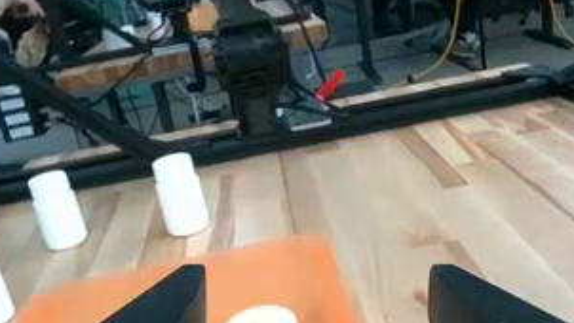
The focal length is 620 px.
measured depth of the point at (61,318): 37.0 cm
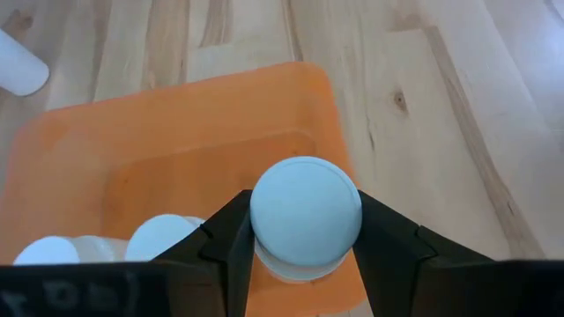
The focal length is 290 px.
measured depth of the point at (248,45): 25.5 cm
